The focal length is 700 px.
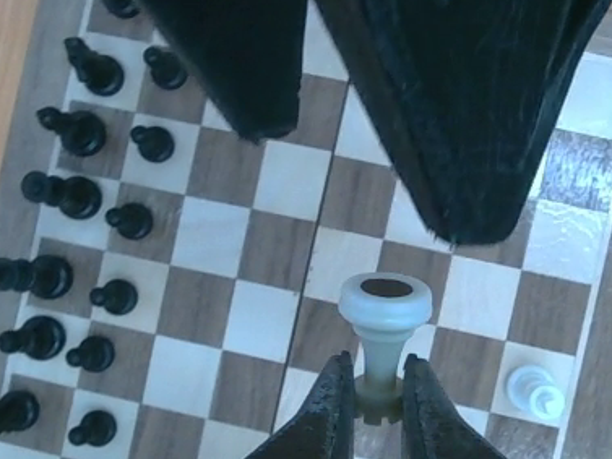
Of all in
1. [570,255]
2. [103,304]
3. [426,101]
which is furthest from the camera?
[103,304]

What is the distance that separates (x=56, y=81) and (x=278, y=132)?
0.692 ft

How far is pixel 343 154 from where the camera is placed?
11.92 inches

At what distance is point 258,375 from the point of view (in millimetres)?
300

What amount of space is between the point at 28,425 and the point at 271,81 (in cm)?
23.2

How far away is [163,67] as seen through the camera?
310 millimetres

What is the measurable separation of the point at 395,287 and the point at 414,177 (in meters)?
0.048

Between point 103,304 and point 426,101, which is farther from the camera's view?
point 103,304

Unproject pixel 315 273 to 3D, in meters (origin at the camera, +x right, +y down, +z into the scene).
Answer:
(0.005, 0.019, 0.300)

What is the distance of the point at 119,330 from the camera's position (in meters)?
0.312

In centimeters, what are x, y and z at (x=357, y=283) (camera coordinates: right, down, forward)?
(1.0, 1.0, 13.6)

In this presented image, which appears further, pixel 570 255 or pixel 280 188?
pixel 280 188

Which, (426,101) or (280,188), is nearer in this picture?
(426,101)

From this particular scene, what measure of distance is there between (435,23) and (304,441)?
0.187 feet

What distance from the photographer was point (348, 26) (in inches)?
3.00

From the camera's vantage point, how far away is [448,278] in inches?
11.45

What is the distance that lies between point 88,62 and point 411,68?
0.253m

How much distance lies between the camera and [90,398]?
311 millimetres

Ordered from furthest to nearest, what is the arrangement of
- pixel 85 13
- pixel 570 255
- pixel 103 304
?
pixel 85 13
pixel 103 304
pixel 570 255

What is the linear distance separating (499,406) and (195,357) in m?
0.131

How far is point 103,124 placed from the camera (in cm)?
32.2

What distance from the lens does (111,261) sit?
12.43 inches

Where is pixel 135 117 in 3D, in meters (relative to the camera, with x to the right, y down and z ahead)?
(-0.073, -0.048, 0.320)
